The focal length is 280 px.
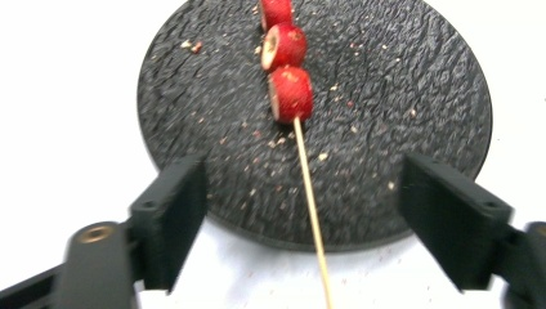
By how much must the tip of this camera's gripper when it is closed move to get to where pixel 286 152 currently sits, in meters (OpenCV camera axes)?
(-0.002, -0.009, 0.045)

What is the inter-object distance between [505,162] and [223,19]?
20.5 centimetres

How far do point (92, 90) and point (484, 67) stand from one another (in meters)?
0.279

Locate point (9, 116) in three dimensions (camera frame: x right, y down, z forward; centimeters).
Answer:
(-17.1, -2.5, 18.0)

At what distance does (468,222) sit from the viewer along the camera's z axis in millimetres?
70

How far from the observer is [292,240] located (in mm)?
127

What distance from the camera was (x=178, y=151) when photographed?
14.9 cm

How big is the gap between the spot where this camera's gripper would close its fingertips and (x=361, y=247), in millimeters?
47

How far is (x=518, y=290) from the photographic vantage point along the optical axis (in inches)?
2.41

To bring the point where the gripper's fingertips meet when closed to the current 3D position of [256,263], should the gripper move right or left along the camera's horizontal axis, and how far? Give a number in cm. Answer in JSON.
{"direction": "left", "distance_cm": 1.8}

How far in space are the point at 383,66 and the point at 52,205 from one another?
0.218m

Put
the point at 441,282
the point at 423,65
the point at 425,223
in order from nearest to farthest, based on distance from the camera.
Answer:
the point at 425,223 < the point at 441,282 < the point at 423,65

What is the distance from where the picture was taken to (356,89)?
0.180m

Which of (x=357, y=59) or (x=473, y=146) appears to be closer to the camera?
(x=473, y=146)

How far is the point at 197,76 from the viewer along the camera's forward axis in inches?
6.93

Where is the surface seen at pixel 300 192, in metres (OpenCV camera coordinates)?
(0.014, 0.020, 0.146)

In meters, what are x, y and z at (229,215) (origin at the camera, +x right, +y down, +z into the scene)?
(-0.021, 0.029, 0.132)

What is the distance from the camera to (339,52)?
0.194 metres

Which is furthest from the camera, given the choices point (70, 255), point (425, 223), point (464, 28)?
point (464, 28)

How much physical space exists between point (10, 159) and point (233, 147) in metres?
0.136

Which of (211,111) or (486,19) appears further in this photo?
(486,19)

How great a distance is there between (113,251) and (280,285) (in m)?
0.100

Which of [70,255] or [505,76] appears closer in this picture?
[70,255]

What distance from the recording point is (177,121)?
158mm

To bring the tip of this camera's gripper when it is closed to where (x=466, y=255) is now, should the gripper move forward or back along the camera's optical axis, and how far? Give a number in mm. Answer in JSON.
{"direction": "back", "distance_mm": 42}

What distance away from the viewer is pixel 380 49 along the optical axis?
0.631ft

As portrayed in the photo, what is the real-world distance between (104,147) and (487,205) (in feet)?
0.615
